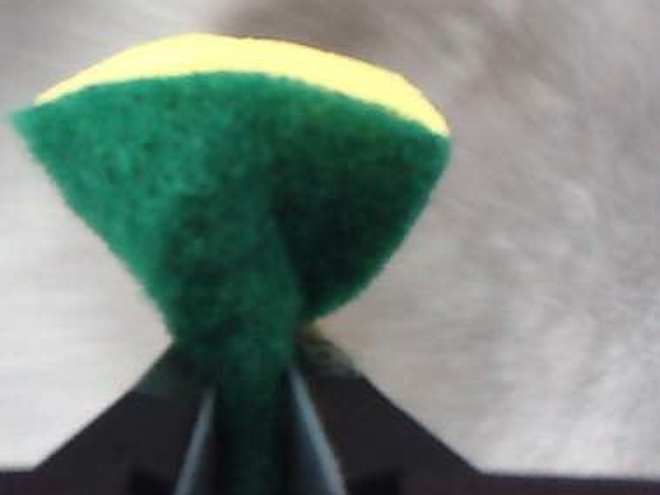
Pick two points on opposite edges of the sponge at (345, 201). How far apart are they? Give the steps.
Actual size ≈ 4.7 cm
Endpoints: (157, 303), (448, 146)
Apparent size = √((448 − 157)² + (303 − 146)²) = 331 px
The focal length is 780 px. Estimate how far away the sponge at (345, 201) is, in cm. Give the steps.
Depth = focal length × actual size ÷ apparent size = 780 × 4.7 ÷ 331 = 11.1 cm
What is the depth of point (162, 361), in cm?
10.6
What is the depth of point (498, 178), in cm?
15.1
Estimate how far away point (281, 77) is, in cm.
10.3
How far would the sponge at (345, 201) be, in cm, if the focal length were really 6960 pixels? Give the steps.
Depth = focal length × actual size ÷ apparent size = 6960 × 4.7 ÷ 331 = 98.8 cm
